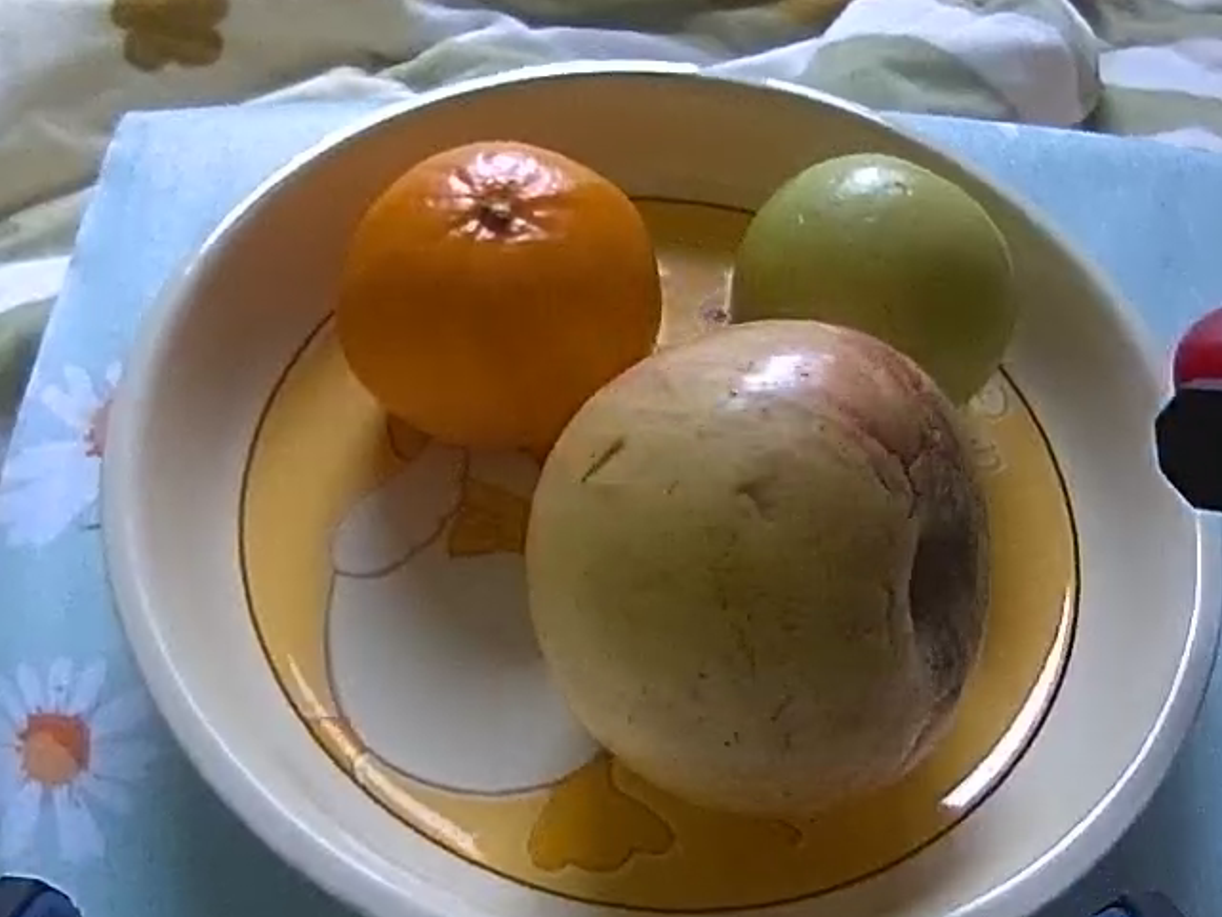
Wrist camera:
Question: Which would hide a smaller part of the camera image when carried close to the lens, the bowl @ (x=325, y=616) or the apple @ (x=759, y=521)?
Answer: The apple

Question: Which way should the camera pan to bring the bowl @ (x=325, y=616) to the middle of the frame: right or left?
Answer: Left

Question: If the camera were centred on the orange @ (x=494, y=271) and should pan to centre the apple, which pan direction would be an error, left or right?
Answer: Left

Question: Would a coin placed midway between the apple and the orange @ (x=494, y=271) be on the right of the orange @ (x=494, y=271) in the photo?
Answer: Yes

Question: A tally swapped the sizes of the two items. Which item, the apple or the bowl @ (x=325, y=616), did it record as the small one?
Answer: The bowl

